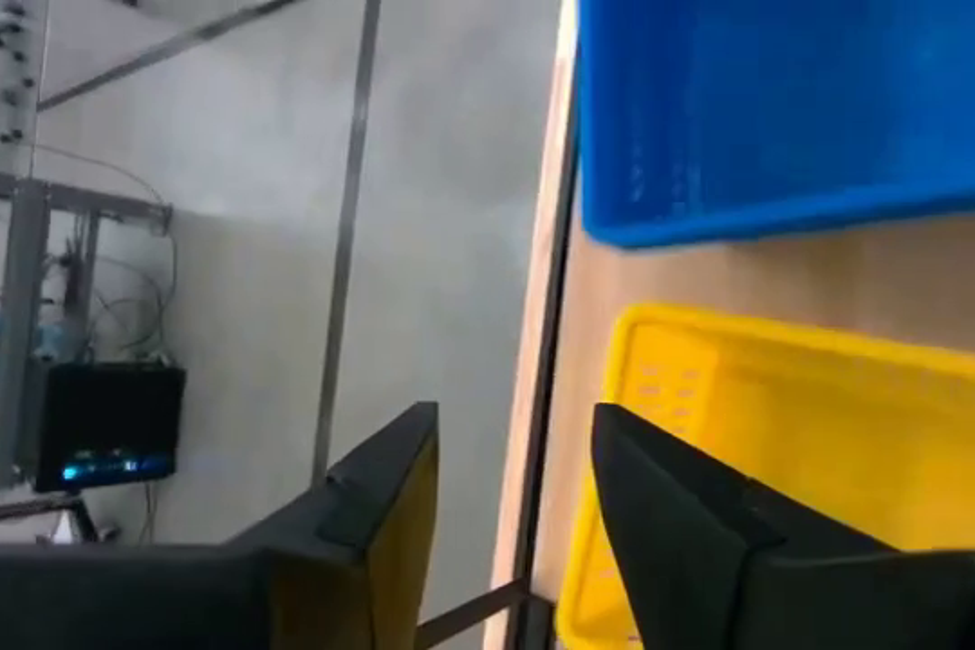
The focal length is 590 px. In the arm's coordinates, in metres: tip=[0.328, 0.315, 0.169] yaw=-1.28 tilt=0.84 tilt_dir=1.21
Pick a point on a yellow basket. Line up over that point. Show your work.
Yellow basket: at (889, 430)
Going straight down, the gripper lands at: (756, 414)
Error right in the picture ≈ 0.039 m
Error up in the picture ≈ -0.004 m
Picture right, in the arm's axes = (cos(yaw), sin(yaw)) = (cos(-1.28), sin(-1.28)) = (0.287, -0.958)
Picture up, in the arm's axes = (-sin(yaw), cos(yaw)) = (0.958, 0.287)
Move = error right × picture right + error up × picture up = 0.039 × (0.287, -0.958) + (-0.004) × (0.958, 0.287) = (0.007, -0.039) m
Goal = tip + move = (0.328, 0.315) + (0.007, -0.039) = (0.335, 0.276) m
Length of the move = √(0.007² + (-0.039)²) = 0.040 m
Already lined up (within 0.02 m)? 0.040 ≥ 0.02, so no
